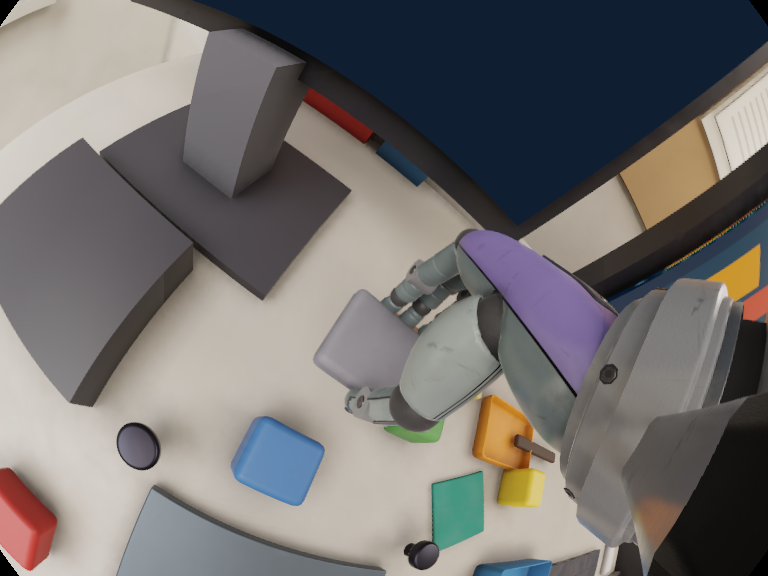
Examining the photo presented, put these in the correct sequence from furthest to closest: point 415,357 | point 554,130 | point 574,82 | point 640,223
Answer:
1. point 640,223
2. point 554,130
3. point 574,82
4. point 415,357

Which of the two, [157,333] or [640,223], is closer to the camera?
[157,333]

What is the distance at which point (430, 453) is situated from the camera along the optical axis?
299 millimetres

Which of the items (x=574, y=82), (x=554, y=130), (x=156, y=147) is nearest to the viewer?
(x=574, y=82)

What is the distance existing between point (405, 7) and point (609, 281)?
39.5cm

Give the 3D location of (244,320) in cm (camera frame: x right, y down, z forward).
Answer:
(-13.7, 3.2, 25.0)

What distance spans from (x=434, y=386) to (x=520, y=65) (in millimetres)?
204

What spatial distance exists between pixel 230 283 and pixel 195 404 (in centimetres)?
12.5

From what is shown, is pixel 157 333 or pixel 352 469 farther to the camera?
pixel 352 469

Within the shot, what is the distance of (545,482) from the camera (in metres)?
0.396

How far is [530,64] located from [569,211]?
1.202 meters

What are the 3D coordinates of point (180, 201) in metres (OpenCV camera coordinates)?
(-0.220, -0.094, 0.237)

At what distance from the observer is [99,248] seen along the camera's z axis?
0.470 ft

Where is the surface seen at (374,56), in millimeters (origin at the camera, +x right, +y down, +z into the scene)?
(-7, -172, 159)

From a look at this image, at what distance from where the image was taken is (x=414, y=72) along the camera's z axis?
0.528ft

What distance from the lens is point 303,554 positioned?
16.3 cm

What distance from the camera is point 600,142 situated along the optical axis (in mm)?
145

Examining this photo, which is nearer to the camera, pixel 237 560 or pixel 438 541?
pixel 237 560

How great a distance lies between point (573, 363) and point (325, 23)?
254mm

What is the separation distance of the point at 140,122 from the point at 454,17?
41.9 cm

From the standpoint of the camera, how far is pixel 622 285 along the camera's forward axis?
0.297 m

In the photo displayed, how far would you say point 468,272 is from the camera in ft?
0.338

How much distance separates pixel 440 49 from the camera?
0.143 meters
